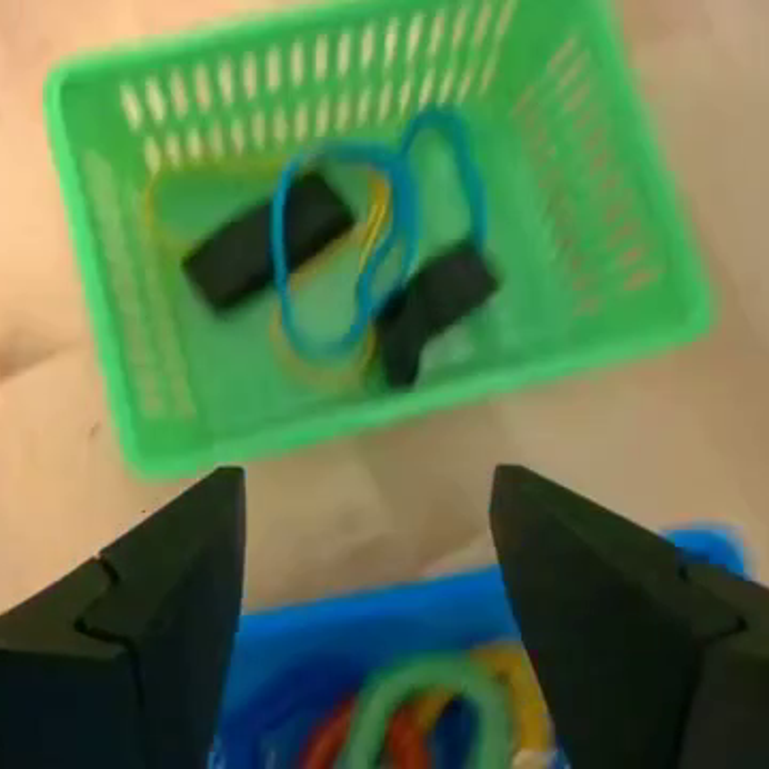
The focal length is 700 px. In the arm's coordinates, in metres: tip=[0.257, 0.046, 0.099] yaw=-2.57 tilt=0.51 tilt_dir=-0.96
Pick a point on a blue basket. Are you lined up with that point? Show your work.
Blue basket: pixel (488, 680)
Spot straight below the gripper: (353, 491)
Offset right in the image ≈ 0.036 m
Offset up in the image ≈ -0.052 m
Image right, in the arm's axes = (cos(yaw), sin(yaw)) = (cos(-2.57), sin(-2.57)) = (-0.841, -0.541)
Image up, in the arm's axes = (-sin(yaw), cos(yaw)) = (0.541, -0.841)
Move = offset right × image right + offset up × image up = 0.036 × (-0.841, -0.541) + (-0.052) × (0.541, -0.841) = (-0.058, 0.024) m
New position = tip + move = (0.257, 0.046) + (-0.058, 0.024) = (0.199, 0.070) m
Distance to move = √((-0.058)² + 0.024²) = 0.063 m
Lined up (within 0.02 m)? 0.063 ≥ 0.02, so no
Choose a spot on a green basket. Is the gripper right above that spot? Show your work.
Green basket: pixel (359, 236)
Spot straight below the gripper: (353, 491)
Offset right in the image ≈ 0.002 m
Offset up in the image ≈ 0.085 m
Image right, in the arm's axes = (cos(yaw), sin(yaw)) = (cos(-2.57), sin(-2.57)) = (-0.841, -0.541)
Image up, in the arm's axes = (-sin(yaw), cos(yaw)) = (0.541, -0.841)
Move = offset right × image right + offset up × image up = 0.002 × (-0.841, -0.541) + 0.085 × (0.541, -0.841) = (0.044, -0.073) m
New position = tip + move = (0.257, 0.046) + (0.044, -0.073) = (0.301, -0.027) m
Distance to move = √(0.044² + (-0.073)²) = 0.085 m
Lined up (within 0.02 m)? 0.085 ≥ 0.02, so no
